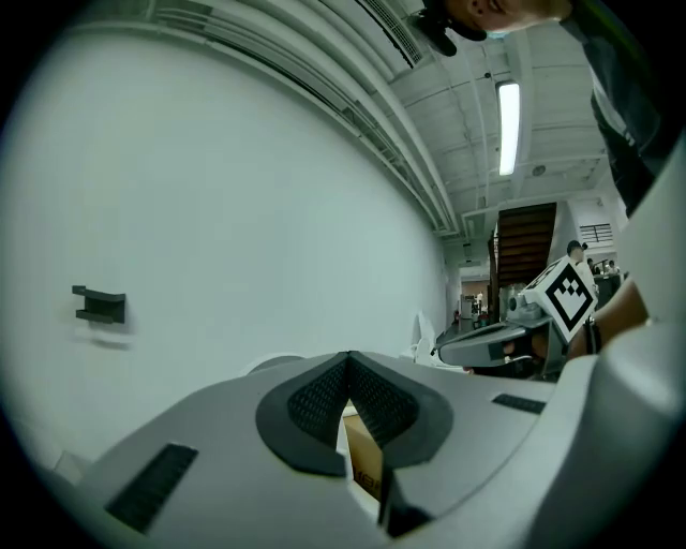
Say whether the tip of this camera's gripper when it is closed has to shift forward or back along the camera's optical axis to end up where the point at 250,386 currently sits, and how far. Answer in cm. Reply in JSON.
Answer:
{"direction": "back", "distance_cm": 5.7}

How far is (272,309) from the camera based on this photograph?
0.677 m

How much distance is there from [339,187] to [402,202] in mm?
1252

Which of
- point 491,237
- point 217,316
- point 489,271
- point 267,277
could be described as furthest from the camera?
point 489,271

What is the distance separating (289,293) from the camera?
29.46 inches

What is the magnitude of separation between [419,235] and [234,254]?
2.449 meters

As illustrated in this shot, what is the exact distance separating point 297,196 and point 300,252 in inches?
12.32

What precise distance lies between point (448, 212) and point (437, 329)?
2.186 m

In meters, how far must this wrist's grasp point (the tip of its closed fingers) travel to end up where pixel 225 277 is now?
0.644

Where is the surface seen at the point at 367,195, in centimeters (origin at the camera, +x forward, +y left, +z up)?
(135.1, -18.9, 67.4)

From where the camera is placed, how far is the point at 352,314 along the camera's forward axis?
105.4 cm

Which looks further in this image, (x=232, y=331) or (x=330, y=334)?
(x=330, y=334)

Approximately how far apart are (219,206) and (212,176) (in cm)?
14.3

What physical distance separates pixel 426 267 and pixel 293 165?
2.343m

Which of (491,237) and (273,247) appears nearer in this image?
(273,247)

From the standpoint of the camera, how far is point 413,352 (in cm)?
118.9

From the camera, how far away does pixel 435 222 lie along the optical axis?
8.986ft

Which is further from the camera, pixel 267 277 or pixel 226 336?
pixel 267 277

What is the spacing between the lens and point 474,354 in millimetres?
133

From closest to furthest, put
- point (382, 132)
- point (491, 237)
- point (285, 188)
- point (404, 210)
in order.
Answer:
point (285, 188)
point (382, 132)
point (404, 210)
point (491, 237)

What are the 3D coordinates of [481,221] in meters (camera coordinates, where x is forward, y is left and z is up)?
(2.846, -2.959, 1.101)

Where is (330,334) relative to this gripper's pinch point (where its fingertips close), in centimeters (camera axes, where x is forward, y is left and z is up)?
(79.4, 9.4, -30.6)

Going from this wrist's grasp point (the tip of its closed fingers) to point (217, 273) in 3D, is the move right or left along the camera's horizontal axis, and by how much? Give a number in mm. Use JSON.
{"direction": "left", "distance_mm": 495}

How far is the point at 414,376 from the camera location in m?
0.063

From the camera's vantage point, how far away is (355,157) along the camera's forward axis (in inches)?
51.06

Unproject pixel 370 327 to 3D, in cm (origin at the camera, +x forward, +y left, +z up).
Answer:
(119.3, -18.8, -42.4)

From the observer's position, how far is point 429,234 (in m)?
2.888
